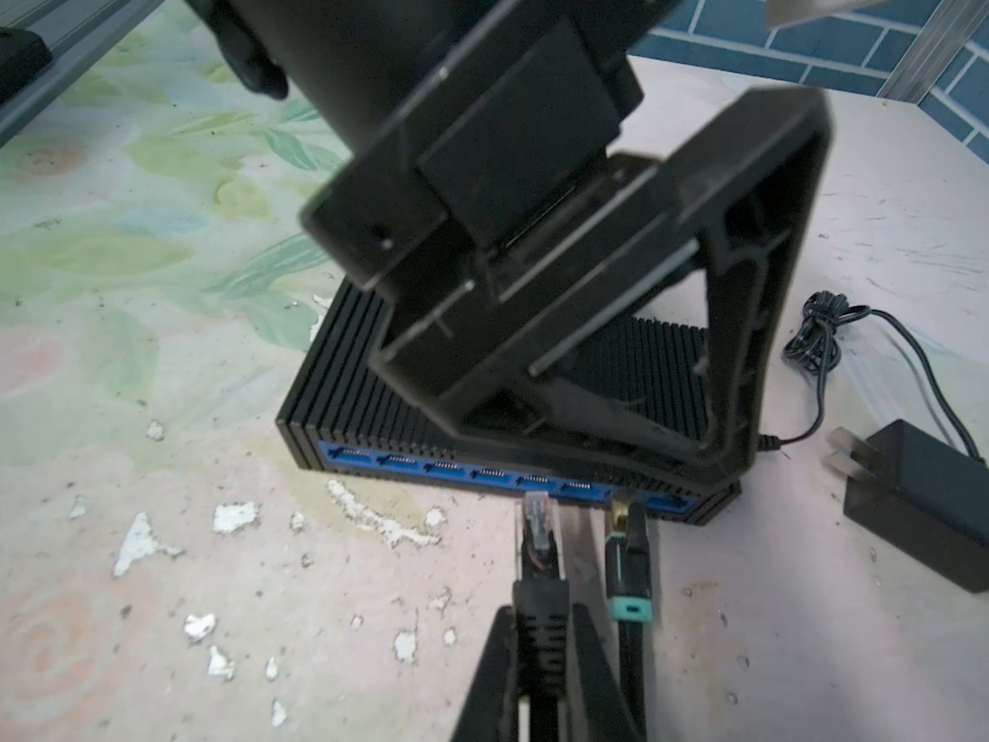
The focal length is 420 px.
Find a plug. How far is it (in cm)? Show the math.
Position in the image: (925, 496)
Edges: (909, 554), (967, 456)
Size in the image = √((967 - 909)² + (554 - 456)²) = 114 px
True size ≈ 4.0 cm
Depth = focal length · true size / size in the image = 420 · 4.0 / 114 = 14.7 cm
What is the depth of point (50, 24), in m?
0.256
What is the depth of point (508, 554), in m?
0.135
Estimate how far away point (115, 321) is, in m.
0.157
